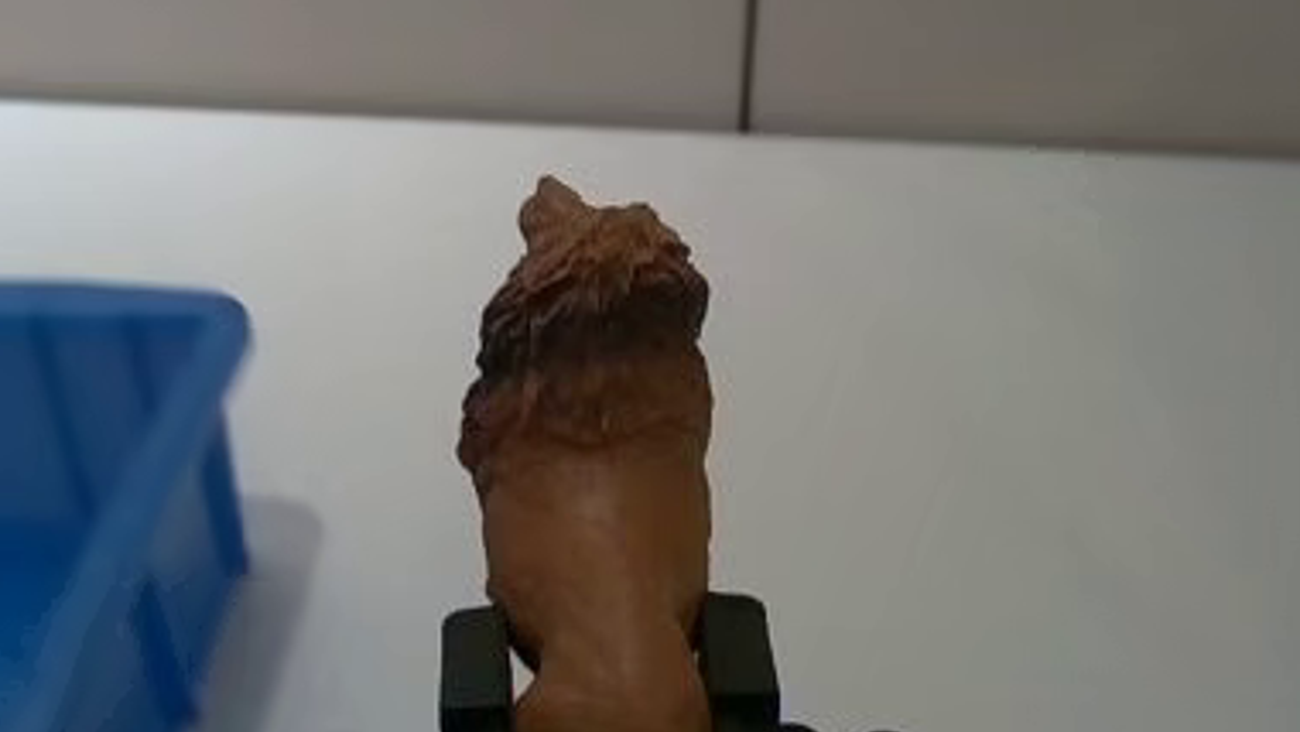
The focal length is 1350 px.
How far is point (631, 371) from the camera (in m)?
0.170
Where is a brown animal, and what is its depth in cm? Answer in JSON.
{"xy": [590, 408], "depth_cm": 16.9}
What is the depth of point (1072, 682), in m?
0.311
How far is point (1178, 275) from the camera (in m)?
0.452
